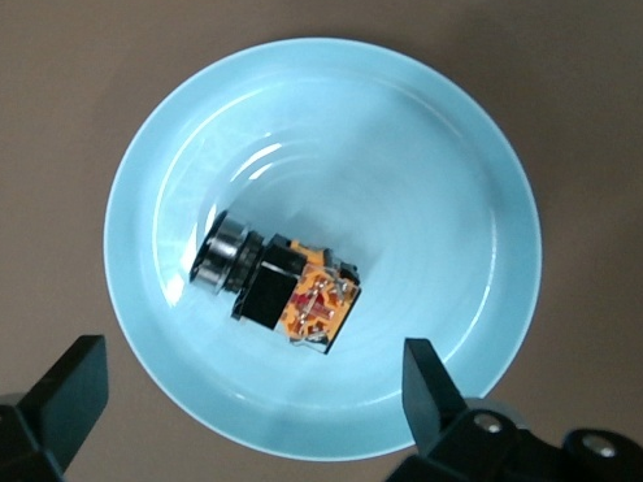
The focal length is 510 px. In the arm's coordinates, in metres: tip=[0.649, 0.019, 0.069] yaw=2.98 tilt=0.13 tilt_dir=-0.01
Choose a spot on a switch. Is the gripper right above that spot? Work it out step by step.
Switch: at (276, 287)
Spot straight below the gripper: (273, 317)
Gap right in the image ≈ 0.001 m
Gap up in the image ≈ 0.012 m
Image right, in the arm's axes = (cos(yaw), sin(yaw)) = (cos(2.98), sin(2.98)) = (-0.987, 0.161)
Image up, in the arm's axes = (-sin(yaw), cos(yaw)) = (-0.161, -0.987)
Move = gap right × image right + gap up × image up = 0.001 × (-0.987, 0.161) + 0.012 × (-0.161, -0.987) = (-0.003, -0.012) m
Goal = tip + move = (0.649, 0.019) + (-0.003, -0.012) = (0.646, 0.007) m
Distance to move = √((-0.003)² + (-0.012)²) = 0.012 m
Lined up (within 0.02 m)? 0.012 < 0.02, so yes
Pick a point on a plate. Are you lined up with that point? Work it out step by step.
Plate: at (452, 156)
Spot straight below the gripper: (273, 317)
Gap right in the image ≈ 0.075 m
Gap up in the image ≈ 0.063 m
Image right, in the arm's axes = (cos(yaw), sin(yaw)) = (cos(2.98), sin(2.98)) = (-0.987, 0.161)
Image up, in the arm's axes = (-sin(yaw), cos(yaw)) = (-0.161, -0.987)
Move = gap right × image right + gap up × image up = 0.075 × (-0.987, 0.161) + 0.063 × (-0.161, -0.987) = (-0.084, -0.050) m
Goal = tip + move = (0.649, 0.019) + (-0.084, -0.050) = (0.565, -0.031) m
Distance to move = √((-0.084)² + (-0.050)²) = 0.098 m
Lined up (within 0.02 m)? 0.098 ≥ 0.02, so no
